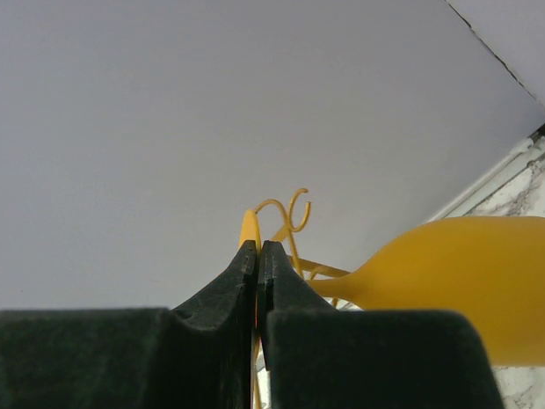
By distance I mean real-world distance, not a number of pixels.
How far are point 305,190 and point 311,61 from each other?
17.1 centimetres

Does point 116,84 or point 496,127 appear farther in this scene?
point 496,127

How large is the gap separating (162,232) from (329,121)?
27.2 cm

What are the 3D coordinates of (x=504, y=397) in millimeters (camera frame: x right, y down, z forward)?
(270, 225, 395)

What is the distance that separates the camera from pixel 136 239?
0.49 meters

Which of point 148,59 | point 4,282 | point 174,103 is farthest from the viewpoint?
point 4,282

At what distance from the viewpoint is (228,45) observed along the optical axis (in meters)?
0.33

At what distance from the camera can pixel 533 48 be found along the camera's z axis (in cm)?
33.4

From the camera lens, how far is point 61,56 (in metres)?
0.31

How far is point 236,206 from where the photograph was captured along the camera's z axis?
1.561ft

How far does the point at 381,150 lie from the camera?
17.79 inches

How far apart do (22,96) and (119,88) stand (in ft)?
0.29

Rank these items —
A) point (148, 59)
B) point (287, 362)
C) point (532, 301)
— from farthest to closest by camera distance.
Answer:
point (148, 59), point (532, 301), point (287, 362)

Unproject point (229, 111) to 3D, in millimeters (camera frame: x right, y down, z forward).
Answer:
(-46, -101, 377)

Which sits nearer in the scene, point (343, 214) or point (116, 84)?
point (116, 84)

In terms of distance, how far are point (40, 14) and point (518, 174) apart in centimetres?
56.9

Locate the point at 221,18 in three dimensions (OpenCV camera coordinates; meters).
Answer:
(-0.046, -0.169, 0.312)

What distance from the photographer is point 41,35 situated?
0.973 feet

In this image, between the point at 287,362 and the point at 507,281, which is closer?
the point at 287,362

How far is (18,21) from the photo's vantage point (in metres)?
0.29

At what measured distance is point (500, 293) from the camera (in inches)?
5.78

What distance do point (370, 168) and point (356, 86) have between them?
0.13m

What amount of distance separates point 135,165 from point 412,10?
0.34 m
